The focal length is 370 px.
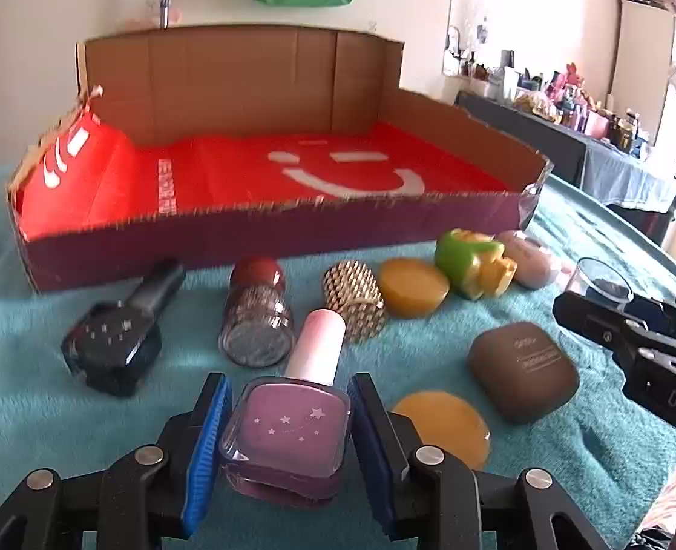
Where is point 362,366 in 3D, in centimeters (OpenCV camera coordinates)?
(1.1, 3.8, 15.4)

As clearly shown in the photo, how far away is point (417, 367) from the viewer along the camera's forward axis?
158 mm

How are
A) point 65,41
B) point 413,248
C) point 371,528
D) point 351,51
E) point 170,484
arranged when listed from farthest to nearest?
point 65,41, point 351,51, point 413,248, point 371,528, point 170,484

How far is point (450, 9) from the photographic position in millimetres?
1167

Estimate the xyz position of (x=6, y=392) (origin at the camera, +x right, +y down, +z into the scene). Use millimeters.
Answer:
(-135, 48, 103)

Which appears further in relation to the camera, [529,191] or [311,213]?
[529,191]

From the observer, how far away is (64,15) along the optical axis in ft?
2.379

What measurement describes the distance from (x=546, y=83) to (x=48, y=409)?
1820mm

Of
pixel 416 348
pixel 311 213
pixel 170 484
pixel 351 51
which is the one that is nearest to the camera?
pixel 170 484

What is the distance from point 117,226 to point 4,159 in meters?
1.368

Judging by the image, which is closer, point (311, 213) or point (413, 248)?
point (311, 213)

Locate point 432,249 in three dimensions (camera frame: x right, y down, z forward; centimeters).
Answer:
(6.4, -1.7, 24.6)

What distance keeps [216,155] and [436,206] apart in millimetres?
222

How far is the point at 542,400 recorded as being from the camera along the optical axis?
0.426 feet

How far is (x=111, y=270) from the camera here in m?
0.164

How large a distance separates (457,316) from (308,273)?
8.4cm

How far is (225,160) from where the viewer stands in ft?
1.069

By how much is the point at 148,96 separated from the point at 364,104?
0.257 metres

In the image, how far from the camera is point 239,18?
0.963 metres

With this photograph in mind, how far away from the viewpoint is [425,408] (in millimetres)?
120

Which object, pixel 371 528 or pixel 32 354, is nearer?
pixel 371 528

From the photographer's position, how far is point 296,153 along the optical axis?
0.373 meters

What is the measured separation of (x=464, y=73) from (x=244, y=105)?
133.9 cm
